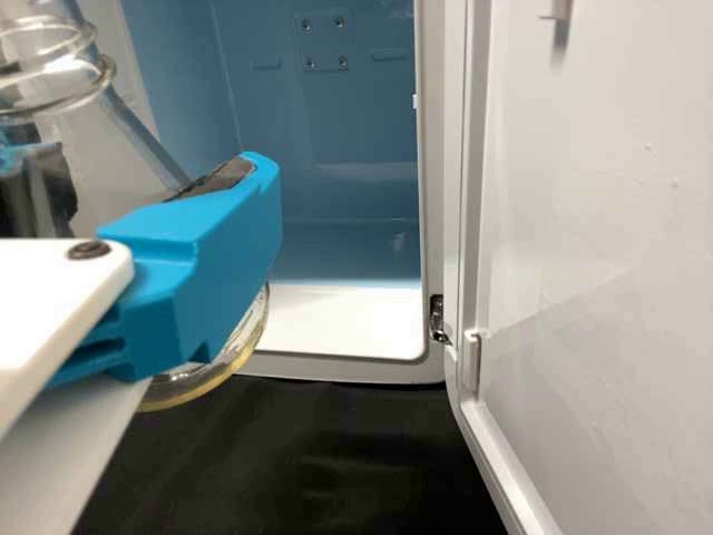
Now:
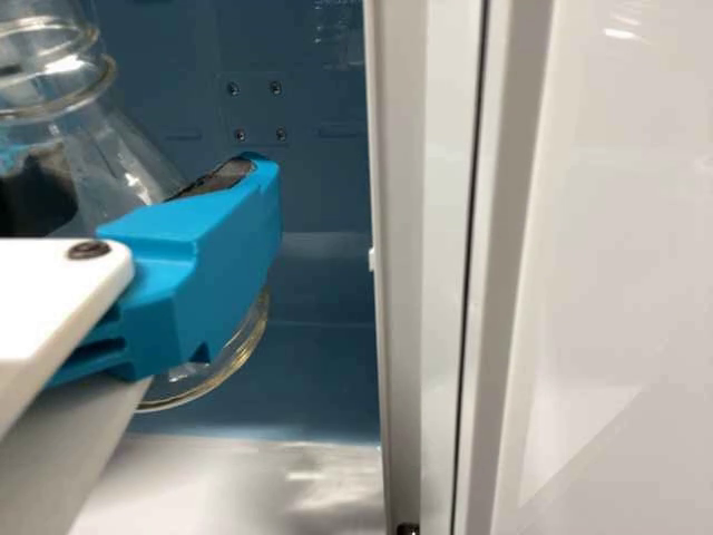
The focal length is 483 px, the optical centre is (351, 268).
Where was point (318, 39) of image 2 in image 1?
out of view
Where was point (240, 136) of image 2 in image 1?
[311, 63]
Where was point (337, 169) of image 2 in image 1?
[387, 89]
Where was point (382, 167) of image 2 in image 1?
[424, 37]
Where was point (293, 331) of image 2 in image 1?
[351, 228]
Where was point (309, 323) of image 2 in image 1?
[363, 222]
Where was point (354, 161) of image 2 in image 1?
[401, 80]
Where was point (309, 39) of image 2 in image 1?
out of view
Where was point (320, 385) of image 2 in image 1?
[374, 258]
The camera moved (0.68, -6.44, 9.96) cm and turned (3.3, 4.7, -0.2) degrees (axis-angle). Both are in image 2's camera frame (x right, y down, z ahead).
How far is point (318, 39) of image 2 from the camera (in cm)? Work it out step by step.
In image 1: out of view, so can't triangulate
Estimated depth ≈ 30.5 cm
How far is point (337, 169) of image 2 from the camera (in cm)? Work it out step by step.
In image 1: (387, 89)
Lens distortion: small
Corrected for the turn = (387, 89) rotated by (-3.3, -4.7, 0.2) degrees = (348, 121)
Parallax in y = 121 - 169 = -48 px
Pixels from centre = 121 - 268 = -147 px
Depth = (focal length × move down - pixels from centre × move ahead) / parallax = (483 × (-6.44) - (-147) × 9.96) / (-48) = (-3110.52 - (-1464.12)) / (-48) = -1646.4 / (-48) = 34.3 cm
